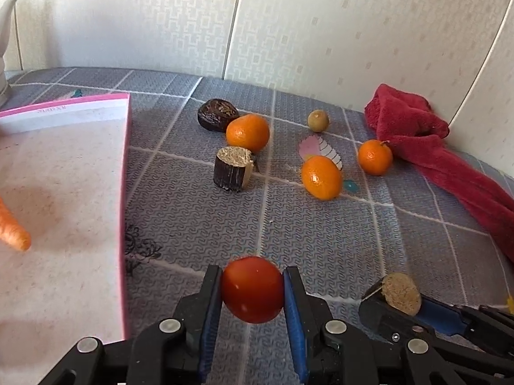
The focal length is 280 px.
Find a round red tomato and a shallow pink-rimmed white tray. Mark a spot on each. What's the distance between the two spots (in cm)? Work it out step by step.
Round red tomato: at (252, 284), depth: about 11.0 cm
Shallow pink-rimmed white tray: at (55, 158), depth: about 20.3 cm
Offset across the image: about 19.3 cm
Depth offset = 20.3 - 11.0 = 9.3 cm
Straight-line distance = sqrt(offset across the image^2 + depth offset^2) = sqrt(19.3^2 + 9.3^2) = 21.4 cm
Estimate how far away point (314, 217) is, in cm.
22.0
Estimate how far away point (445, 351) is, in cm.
8.3
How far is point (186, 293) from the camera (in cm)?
15.7
